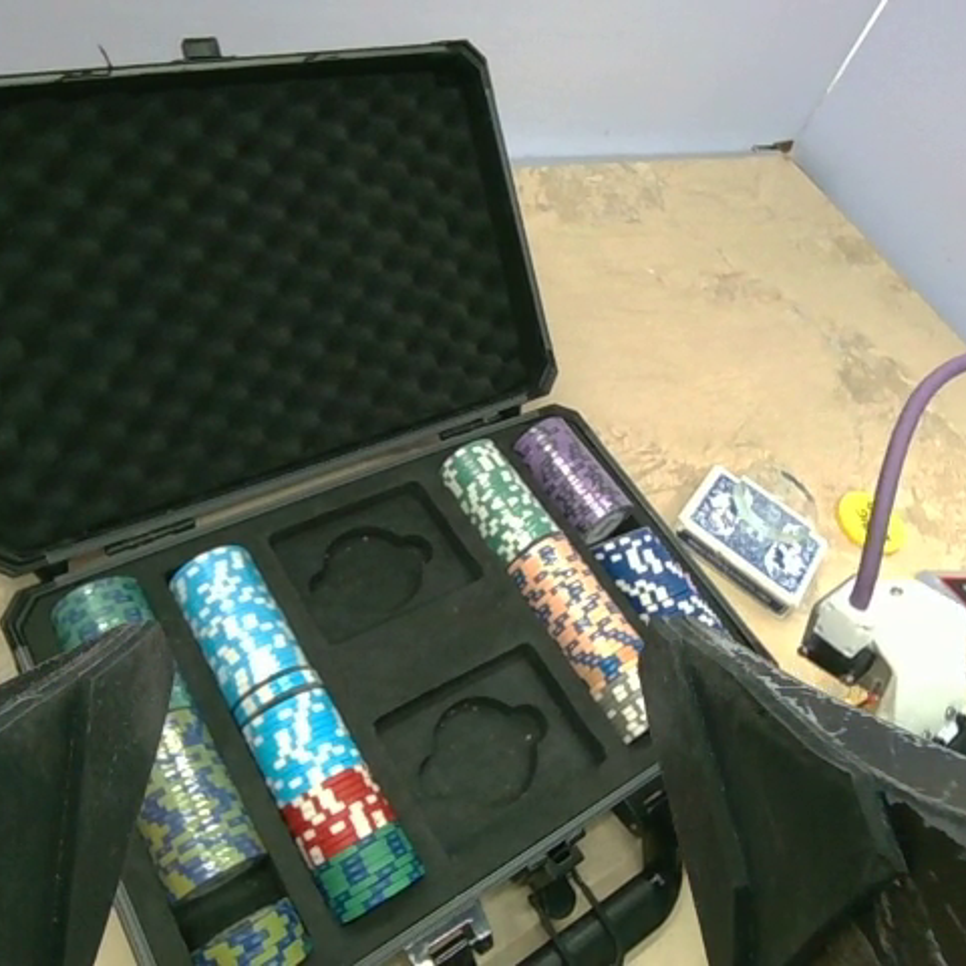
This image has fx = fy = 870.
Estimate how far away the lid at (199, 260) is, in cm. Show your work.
Physical size ≈ 20.8 cm
Endpoints: (141, 66), (268, 488)
Size in the image = √((268 − 141)² + (488 − 66)²) = 441 px
Distance from the camera = focal length × physical size / size in the image = 870 × 20.8 / 441 = 41.0 cm
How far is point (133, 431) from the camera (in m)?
0.417
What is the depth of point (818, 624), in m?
0.342
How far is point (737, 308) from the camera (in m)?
0.727
